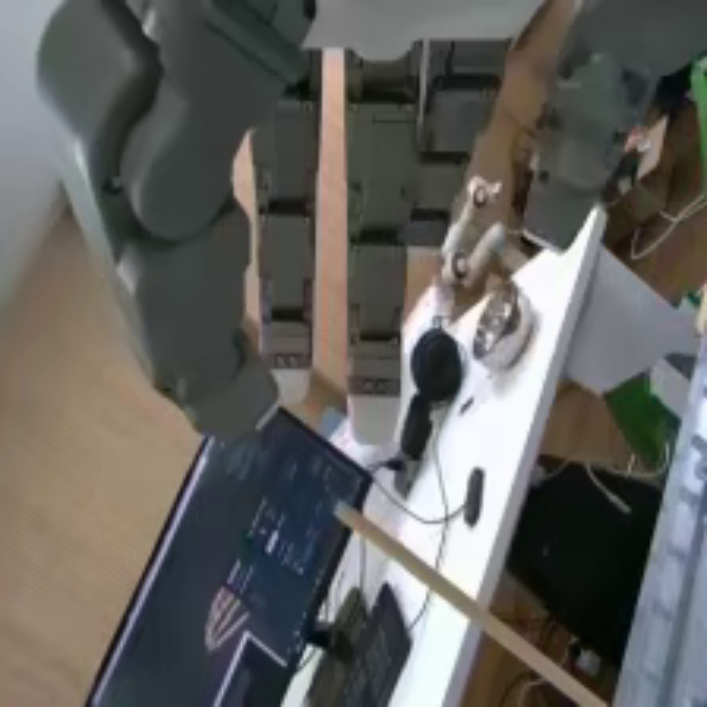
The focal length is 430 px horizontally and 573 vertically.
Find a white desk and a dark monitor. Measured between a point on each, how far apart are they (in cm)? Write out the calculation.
White desk: pixel (512, 411), depth ≈ 60.7 cm
Dark monitor: pixel (238, 553), depth ≈ 81.9 cm
Difference in the image plane ≈ 49.9 cm
Depth difference = 81.9 - 60.7 = 21.2 cm
Distance = √(difference in the image plane² + depth difference²) = √(49.9² + 21.2²) = 54.2 cm
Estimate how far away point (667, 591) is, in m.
0.23
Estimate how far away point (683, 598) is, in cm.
21.8
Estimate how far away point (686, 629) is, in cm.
21.2
